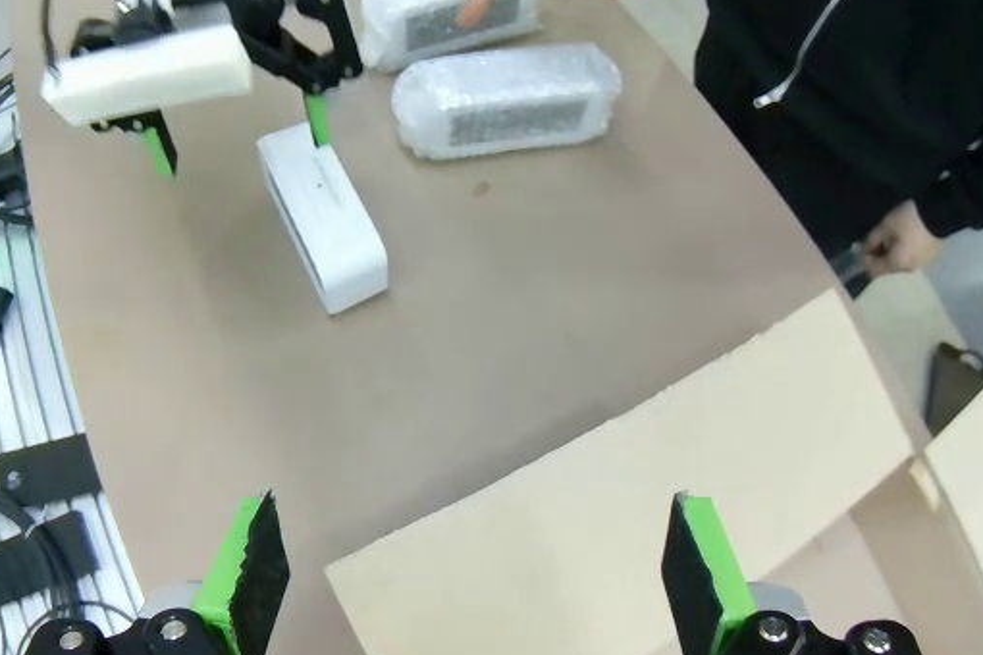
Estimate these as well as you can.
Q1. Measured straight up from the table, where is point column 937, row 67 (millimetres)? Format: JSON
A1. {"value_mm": 134}

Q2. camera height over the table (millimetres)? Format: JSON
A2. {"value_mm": 470}

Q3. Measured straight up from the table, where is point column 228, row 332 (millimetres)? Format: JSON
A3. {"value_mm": 0}

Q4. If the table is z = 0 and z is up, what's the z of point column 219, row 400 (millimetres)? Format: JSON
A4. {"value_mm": 0}

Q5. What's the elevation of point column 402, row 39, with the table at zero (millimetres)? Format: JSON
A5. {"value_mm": 46}

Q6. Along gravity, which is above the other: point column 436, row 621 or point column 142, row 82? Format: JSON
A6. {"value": "point column 142, row 82"}

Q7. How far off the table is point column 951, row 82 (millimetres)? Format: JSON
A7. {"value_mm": 130}

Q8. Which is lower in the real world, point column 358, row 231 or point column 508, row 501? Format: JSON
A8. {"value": "point column 358, row 231"}

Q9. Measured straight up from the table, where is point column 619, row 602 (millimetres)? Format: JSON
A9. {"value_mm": 115}

